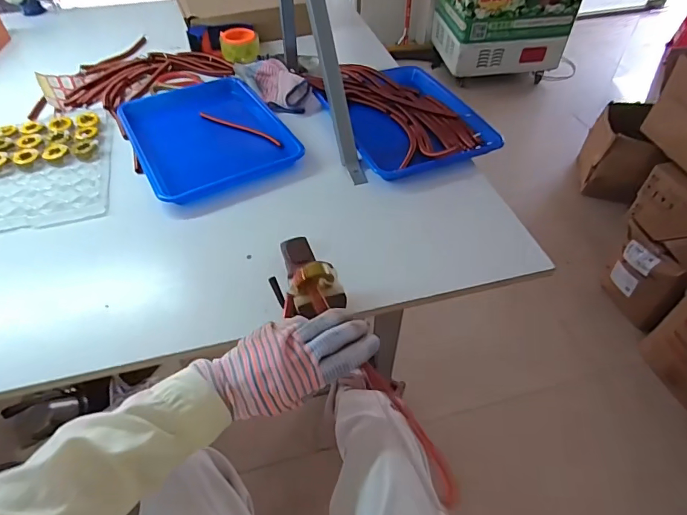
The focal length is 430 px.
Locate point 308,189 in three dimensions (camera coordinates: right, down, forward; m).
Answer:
(-0.057, -0.112, 0.702)

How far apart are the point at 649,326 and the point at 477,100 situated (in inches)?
61.37

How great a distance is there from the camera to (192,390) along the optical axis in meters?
0.35

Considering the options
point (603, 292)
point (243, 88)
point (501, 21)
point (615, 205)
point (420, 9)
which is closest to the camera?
point (243, 88)

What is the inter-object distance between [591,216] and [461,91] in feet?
3.52

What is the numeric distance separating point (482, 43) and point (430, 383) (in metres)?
1.71

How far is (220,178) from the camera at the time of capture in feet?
2.31

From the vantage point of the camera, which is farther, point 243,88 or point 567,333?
point 567,333

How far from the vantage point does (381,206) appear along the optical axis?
0.67 metres

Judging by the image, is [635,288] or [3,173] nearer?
[3,173]

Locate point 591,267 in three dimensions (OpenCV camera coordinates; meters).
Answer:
(0.817, 0.033, 1.417)

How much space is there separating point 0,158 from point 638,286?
1569 millimetres

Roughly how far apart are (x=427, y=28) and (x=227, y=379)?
9.038 feet

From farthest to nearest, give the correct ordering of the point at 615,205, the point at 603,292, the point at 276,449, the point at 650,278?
the point at 615,205, the point at 603,292, the point at 650,278, the point at 276,449

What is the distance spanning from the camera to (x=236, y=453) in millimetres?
1102

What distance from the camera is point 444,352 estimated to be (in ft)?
4.54

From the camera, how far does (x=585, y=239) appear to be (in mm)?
1530

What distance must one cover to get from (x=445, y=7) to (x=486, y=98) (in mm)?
527

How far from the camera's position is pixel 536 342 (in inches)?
50.92

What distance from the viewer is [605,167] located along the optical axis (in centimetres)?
161.9

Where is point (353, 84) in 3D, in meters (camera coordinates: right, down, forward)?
(0.020, -0.342, 0.850)

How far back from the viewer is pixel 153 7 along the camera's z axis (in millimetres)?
1326

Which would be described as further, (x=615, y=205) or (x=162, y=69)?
(x=615, y=205)
